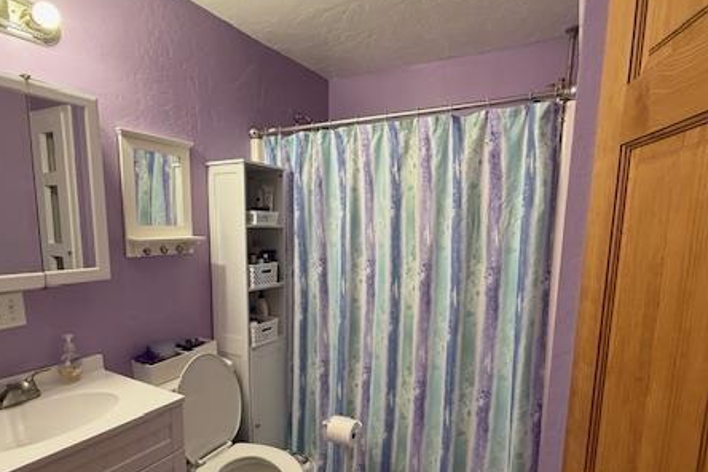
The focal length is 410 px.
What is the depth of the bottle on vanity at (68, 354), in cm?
143.0
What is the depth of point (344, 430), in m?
1.873
